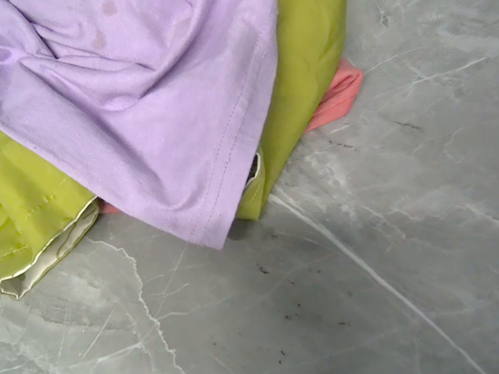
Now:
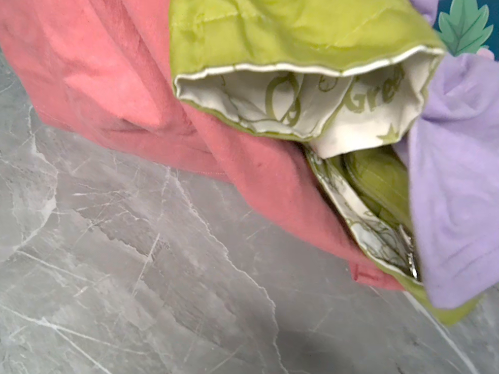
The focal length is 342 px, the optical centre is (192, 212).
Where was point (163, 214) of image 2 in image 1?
hidden
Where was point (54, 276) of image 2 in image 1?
out of view
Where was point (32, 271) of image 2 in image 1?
out of view
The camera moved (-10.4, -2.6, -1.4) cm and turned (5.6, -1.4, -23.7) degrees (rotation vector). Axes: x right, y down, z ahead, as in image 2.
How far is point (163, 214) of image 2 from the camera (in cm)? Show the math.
Same point in image 1: hidden, so can't triangulate
Depth ~ 28.4 cm
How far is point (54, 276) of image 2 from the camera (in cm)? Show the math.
Same point in image 1: out of view, so can't triangulate
Depth ~ 25.7 cm
